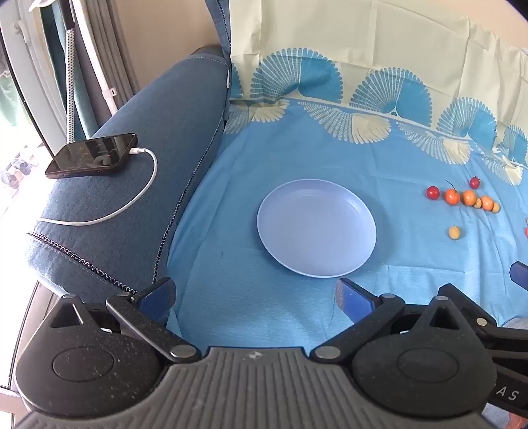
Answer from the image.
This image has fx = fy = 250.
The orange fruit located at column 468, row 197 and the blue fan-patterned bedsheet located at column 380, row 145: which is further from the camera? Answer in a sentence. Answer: The blue fan-patterned bedsheet sits farther back.
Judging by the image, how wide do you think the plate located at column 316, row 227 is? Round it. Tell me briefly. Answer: Something like 0.19 meters.
